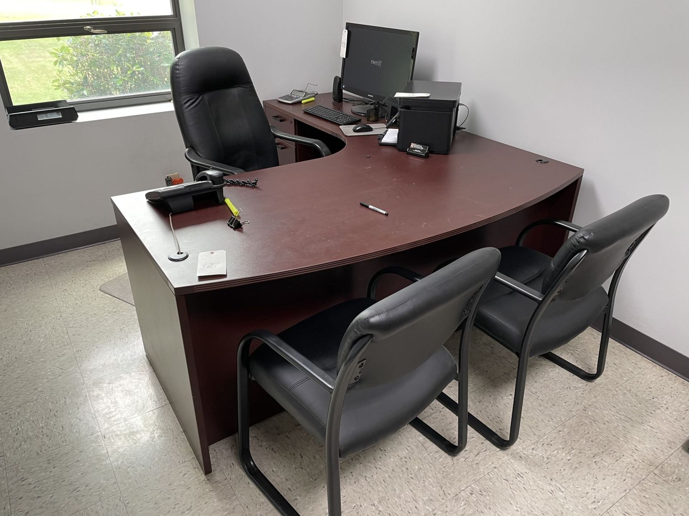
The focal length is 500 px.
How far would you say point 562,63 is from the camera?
2.26 metres

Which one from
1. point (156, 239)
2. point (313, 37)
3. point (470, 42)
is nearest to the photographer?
point (156, 239)

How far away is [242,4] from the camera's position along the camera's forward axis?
3.18 m

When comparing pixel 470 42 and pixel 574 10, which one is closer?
pixel 574 10

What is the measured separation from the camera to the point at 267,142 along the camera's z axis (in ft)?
9.02

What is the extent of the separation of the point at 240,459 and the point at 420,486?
2.05 ft

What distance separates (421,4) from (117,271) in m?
2.32

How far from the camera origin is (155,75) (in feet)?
11.1

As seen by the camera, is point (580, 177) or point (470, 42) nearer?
point (580, 177)

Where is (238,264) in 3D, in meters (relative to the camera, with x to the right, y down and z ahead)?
(-0.31, 0.02, 1.45)

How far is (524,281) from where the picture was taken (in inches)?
76.5

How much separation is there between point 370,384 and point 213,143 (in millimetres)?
1740

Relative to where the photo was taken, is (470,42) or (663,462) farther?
(470,42)

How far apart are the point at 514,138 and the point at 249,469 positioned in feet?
6.48

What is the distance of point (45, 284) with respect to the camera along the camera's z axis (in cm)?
279

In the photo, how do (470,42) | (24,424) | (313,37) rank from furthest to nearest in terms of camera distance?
(313,37)
(470,42)
(24,424)

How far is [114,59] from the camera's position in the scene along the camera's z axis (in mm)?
3195

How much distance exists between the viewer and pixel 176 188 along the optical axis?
173cm

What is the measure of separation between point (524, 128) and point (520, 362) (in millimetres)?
1317

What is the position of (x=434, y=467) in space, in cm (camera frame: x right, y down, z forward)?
(31, 74, 177)

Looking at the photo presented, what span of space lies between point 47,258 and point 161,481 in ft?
6.37

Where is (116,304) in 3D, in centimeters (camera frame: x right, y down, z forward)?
(-119, 24, 263)

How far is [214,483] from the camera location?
1712 mm
